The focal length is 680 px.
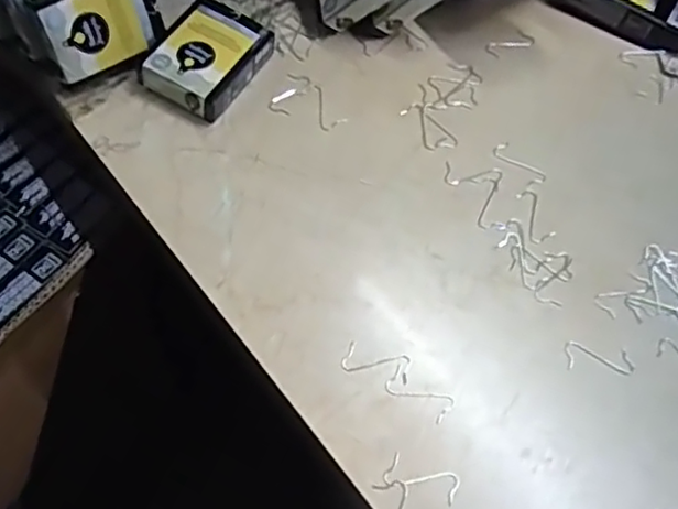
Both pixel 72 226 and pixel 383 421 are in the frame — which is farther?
pixel 72 226

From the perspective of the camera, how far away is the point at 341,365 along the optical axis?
349mm

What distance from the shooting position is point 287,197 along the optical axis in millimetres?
397

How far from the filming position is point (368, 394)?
0.343m

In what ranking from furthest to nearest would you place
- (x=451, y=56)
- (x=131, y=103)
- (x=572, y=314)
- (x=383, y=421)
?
1. (x=451, y=56)
2. (x=131, y=103)
3. (x=572, y=314)
4. (x=383, y=421)

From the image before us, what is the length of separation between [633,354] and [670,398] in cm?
2.8

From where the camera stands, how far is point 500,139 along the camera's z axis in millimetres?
438

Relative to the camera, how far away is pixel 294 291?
37.0cm

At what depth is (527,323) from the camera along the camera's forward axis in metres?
0.374

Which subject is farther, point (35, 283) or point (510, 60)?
point (510, 60)

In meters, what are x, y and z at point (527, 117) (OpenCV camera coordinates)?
(0.119, -0.086, 0.448)

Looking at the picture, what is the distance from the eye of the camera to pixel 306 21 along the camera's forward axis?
1.551ft

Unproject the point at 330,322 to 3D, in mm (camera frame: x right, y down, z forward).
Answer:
(-5, 36, 363)

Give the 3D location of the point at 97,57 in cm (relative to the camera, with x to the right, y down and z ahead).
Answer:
(-14.7, -11.9, 41.1)

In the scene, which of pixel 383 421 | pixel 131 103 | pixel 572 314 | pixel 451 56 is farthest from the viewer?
pixel 451 56

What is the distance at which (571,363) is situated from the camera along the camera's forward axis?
36.4 cm

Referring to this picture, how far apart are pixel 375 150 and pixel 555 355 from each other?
159mm

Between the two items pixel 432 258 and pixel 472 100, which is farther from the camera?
pixel 472 100

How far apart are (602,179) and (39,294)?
351 mm

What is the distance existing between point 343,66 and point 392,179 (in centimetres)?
9.5

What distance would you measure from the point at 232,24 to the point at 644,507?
0.354 m

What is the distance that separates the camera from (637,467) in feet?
1.116

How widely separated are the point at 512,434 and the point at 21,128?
37.3 cm
